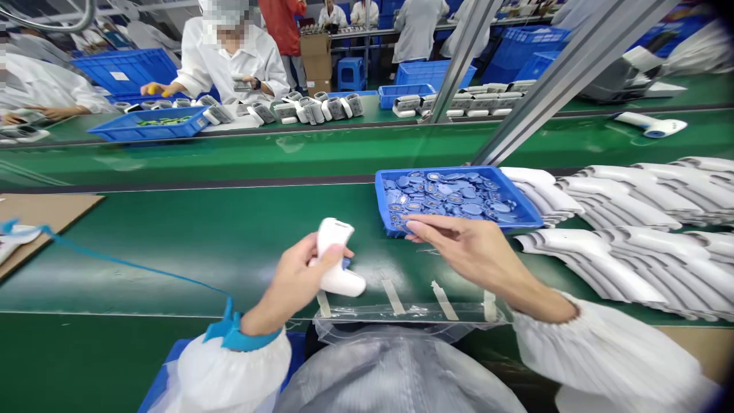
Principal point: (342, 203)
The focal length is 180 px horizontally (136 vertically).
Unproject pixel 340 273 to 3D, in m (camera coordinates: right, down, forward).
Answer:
(-0.003, 0.130, 0.251)

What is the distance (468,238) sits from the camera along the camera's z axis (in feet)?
0.608

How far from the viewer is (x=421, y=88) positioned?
2.435 feet

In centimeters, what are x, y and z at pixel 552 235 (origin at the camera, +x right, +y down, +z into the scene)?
(33.9, 6.8, 28.8)

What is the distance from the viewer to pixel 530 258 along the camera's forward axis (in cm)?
32.1

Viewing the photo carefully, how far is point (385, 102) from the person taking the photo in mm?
703

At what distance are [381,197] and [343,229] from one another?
0.140m

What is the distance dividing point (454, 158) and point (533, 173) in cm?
69.2

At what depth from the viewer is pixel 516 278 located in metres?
0.157

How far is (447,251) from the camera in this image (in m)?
0.193

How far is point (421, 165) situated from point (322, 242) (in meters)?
0.952

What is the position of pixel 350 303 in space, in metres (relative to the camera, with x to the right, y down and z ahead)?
(0.013, 0.214, 0.289)

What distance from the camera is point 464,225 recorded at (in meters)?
0.190

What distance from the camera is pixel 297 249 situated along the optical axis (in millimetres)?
227

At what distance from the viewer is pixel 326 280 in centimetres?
25.2
